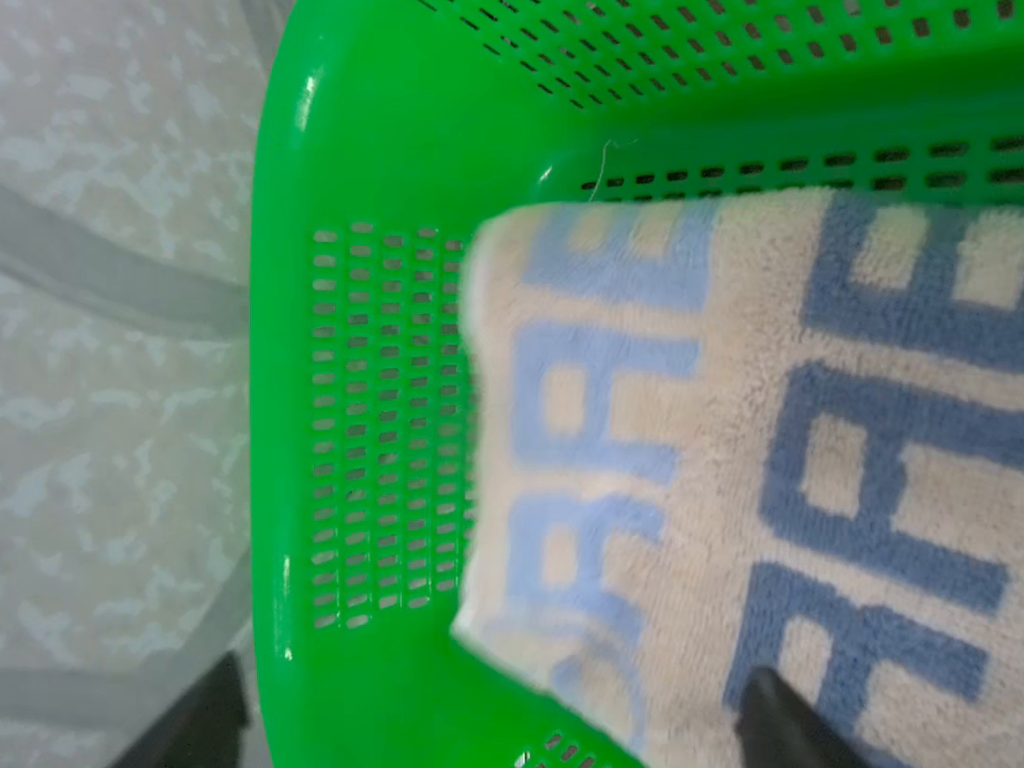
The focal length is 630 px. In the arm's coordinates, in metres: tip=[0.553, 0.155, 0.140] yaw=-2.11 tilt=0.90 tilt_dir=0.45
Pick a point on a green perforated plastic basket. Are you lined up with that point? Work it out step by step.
Green perforated plastic basket: pixel (373, 82)
Going straight down, the gripper lands at: (713, 576)
Error right in the image ≈ -0.089 m
Error up in the image ≈ 0.122 m
Image right, in the arm's axes = (cos(yaw), sin(yaw)) = (cos(-2.11), sin(-2.11)) = (-0.513, -0.858)
Image up, in the arm's axes = (-sin(yaw), cos(yaw)) = (0.858, -0.513)
Move = error right × image right + error up × image up = -0.089 × (-0.513, -0.858) + 0.122 × (0.858, -0.513) = (0.150, 0.014) m
New position = tip + move = (0.553, 0.155) + (0.150, 0.014) = (0.703, 0.169) m
Distance to move = √(0.150² + 0.014²) = 0.151 m
Lined up (within 0.02 m)? 0.151 ≥ 0.02, so no
